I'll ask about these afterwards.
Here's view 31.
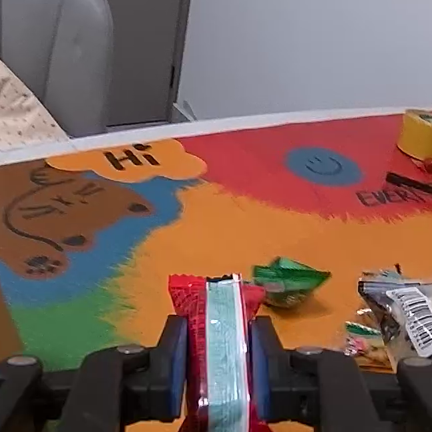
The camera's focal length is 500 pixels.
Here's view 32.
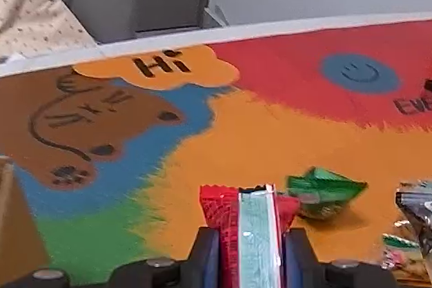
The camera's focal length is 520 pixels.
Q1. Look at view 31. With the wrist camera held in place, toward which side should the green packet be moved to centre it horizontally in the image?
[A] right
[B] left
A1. B

